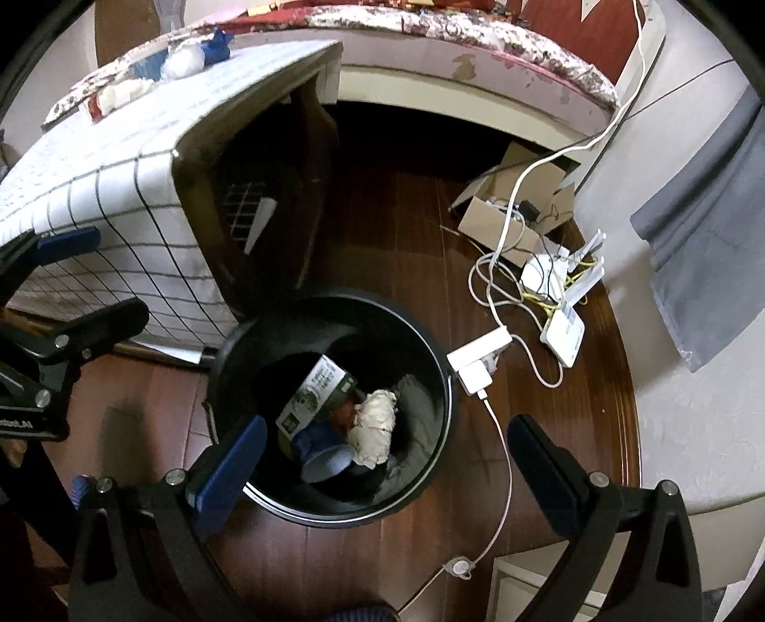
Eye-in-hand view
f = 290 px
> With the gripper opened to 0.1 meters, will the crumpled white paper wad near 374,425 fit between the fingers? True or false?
True.
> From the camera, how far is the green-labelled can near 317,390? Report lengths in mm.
Roughly 403 millimeters from the viewpoint.
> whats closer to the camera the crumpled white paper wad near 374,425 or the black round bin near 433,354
Pretty sure it's the black round bin.
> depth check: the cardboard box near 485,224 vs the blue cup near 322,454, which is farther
My answer is the cardboard box.
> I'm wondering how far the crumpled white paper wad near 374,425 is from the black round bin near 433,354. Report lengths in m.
The distance is about 0.162 meters.
